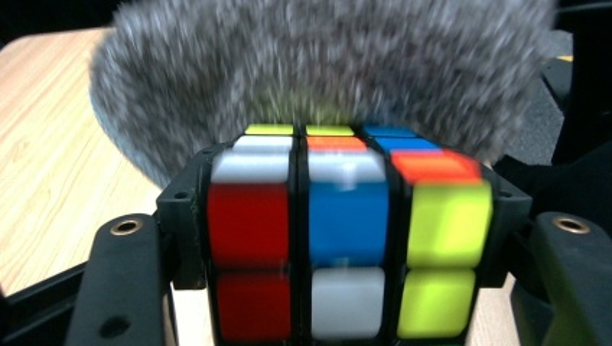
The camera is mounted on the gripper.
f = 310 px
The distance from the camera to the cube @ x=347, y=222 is 6.6cm.
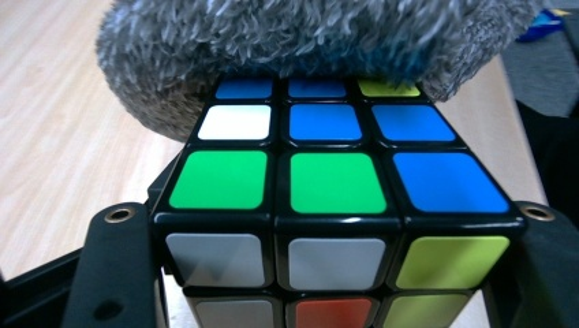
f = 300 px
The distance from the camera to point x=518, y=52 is 118.7cm.
